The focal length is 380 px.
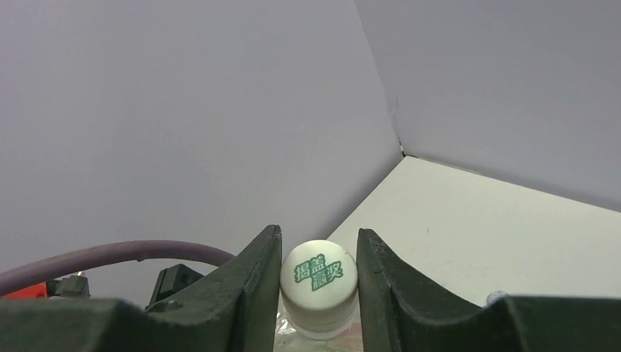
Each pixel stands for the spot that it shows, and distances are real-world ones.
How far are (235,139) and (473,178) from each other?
1.723ft

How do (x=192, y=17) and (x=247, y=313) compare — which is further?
(x=192, y=17)

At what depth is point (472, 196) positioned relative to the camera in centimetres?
79.4

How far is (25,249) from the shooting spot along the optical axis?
1.669ft

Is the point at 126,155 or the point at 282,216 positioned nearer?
the point at 126,155

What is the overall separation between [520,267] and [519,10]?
0.41m

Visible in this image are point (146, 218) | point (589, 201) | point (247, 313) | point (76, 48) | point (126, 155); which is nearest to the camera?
point (247, 313)

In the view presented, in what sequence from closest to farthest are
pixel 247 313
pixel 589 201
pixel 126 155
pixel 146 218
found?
pixel 247 313 < pixel 126 155 < pixel 146 218 < pixel 589 201

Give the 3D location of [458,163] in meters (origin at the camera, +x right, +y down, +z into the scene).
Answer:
(0.341, -0.028, 0.858)

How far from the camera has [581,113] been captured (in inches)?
22.75

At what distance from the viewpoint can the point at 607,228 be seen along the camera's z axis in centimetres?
62.4

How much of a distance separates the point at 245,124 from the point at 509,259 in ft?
1.72

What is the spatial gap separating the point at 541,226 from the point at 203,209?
61.1 centimetres

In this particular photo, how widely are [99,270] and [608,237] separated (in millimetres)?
823

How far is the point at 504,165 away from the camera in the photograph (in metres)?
0.76

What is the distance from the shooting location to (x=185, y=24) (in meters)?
0.56

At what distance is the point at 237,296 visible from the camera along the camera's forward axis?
0.261 ft

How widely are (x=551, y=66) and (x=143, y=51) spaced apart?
603mm

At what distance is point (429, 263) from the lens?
2.332 ft

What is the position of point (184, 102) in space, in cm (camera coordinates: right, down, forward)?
(-19.3, -11.2, 59.3)

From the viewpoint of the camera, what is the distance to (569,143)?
0.63m

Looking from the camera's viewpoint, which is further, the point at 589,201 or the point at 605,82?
the point at 589,201

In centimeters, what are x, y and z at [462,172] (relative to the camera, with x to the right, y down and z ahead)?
(35.0, -0.8, 85.8)
